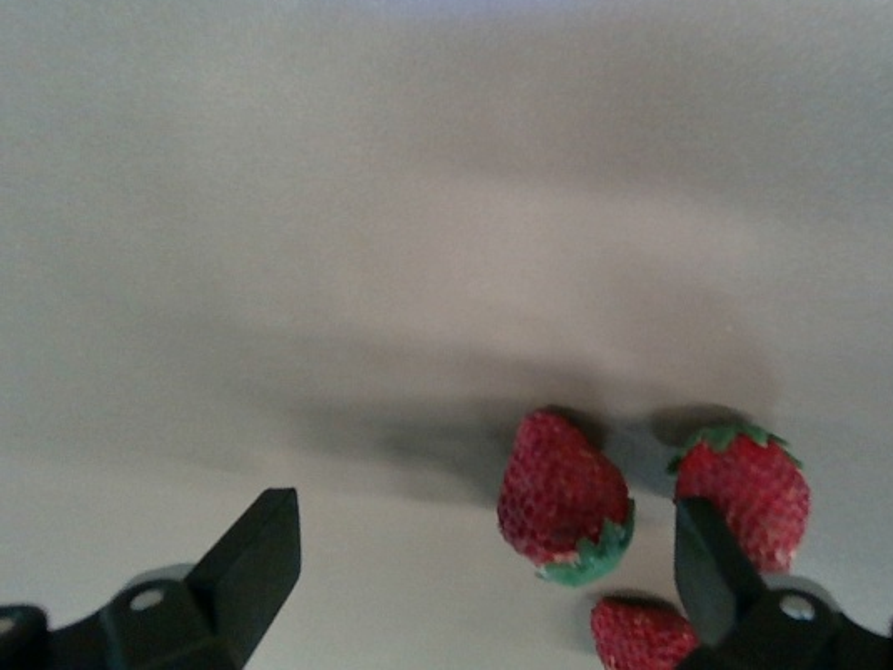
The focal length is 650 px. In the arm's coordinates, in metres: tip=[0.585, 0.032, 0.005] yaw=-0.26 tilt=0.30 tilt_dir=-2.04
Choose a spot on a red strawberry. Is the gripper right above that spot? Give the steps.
Red strawberry: at (565, 510)
Going straight down, the gripper lands at: (499, 482)
Offset right in the picture ≈ 0.018 m
Offset up in the picture ≈ 0.016 m (measured in the arm's xy plane; from this camera angle, the point appears below the landing spot)
Picture right, in the arm's axes = (cos(yaw), sin(yaw)) = (cos(-0.26), sin(-0.26)) = (0.966, -0.257)
Picture up, in the arm's axes = (-sin(yaw), cos(yaw)) = (0.257, 0.966)
Move = offset right * picture right + offset up * picture up = 0.018 * (0.966, -0.257) + 0.016 * (0.257, 0.966) = (0.021, 0.011) m
Target = tip + move = (0.585, 0.032) + (0.021, 0.011) = (0.606, 0.043) m
Length of the move = sqrt(0.021^2 + 0.011^2) = 0.024 m
Lined up (within 0.02 m)? 0.024 >= 0.02, so no
